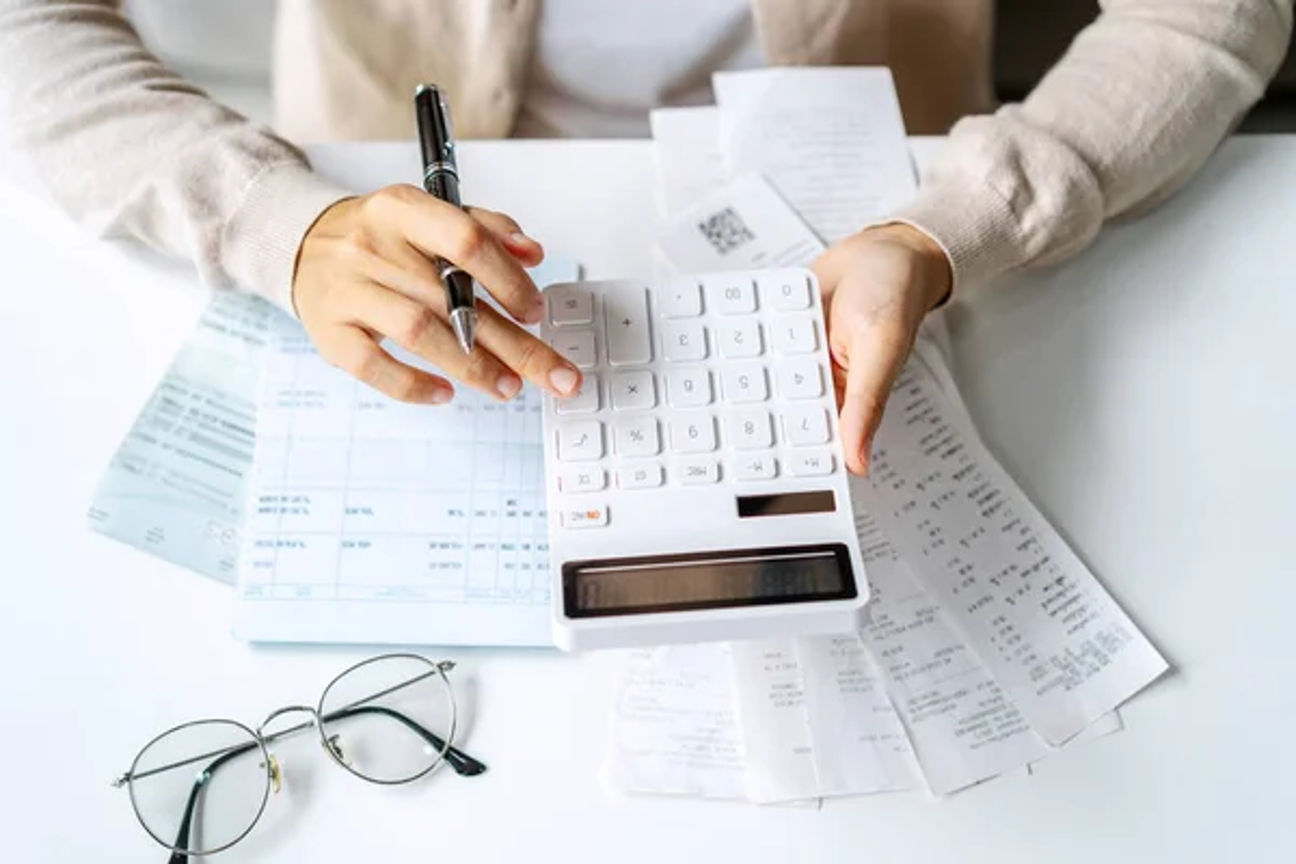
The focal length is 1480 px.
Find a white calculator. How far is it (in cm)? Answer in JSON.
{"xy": [698, 465], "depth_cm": 61.4}
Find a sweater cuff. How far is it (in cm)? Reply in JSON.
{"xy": [275, 227], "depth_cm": 70.0}
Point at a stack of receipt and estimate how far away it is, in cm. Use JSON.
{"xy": [923, 517], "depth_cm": 69.2}
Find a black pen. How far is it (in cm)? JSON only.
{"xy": [446, 193], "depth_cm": 65.6}
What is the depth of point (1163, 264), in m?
0.77
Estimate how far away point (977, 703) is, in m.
0.66
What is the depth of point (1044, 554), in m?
0.68
